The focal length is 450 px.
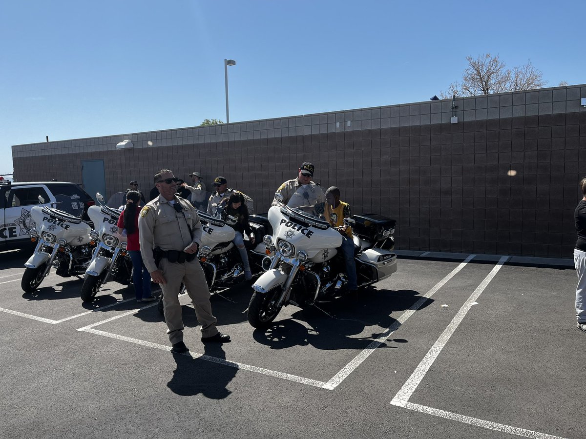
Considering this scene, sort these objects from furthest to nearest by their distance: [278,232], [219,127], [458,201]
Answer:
[219,127]
[458,201]
[278,232]

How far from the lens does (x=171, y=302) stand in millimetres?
4855

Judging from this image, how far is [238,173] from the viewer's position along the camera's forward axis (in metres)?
13.6

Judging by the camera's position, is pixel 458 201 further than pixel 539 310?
Yes

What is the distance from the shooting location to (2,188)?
35.1 feet

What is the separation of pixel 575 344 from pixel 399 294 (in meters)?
2.61

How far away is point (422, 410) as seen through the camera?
3.53 metres

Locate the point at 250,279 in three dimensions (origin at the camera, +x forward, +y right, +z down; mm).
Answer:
(7176, -677, 947)

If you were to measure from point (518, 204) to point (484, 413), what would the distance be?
23.8 ft

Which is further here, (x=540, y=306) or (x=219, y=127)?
(x=219, y=127)

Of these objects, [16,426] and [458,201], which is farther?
[458,201]

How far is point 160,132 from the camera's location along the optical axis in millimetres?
15422

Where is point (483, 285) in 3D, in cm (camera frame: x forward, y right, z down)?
(746, 313, 108)

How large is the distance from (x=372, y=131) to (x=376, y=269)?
17.8ft

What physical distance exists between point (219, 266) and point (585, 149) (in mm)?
7526

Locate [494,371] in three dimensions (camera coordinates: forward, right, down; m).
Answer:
(4.20, 1.87, 1.41)

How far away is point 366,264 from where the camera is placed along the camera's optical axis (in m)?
6.66

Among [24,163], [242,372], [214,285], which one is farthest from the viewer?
[24,163]

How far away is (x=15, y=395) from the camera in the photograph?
13.0 feet

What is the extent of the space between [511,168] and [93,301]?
8527 millimetres

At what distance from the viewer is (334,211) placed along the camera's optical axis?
22.2 ft

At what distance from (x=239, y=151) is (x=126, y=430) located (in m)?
10.8

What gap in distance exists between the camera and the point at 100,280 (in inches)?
279
